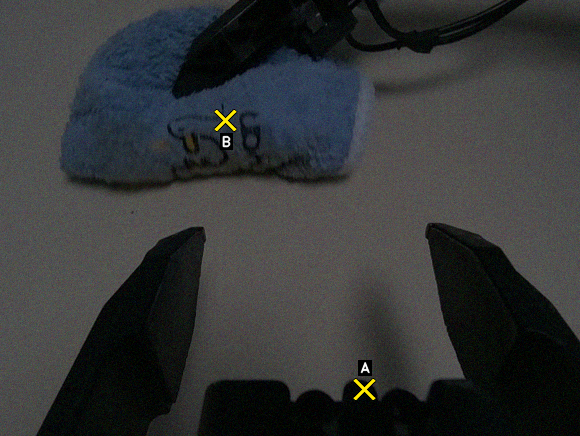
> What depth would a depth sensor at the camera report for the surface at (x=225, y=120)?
19.2 cm
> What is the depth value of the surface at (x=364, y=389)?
6.4 cm
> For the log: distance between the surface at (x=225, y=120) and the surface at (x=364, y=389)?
15.5 cm
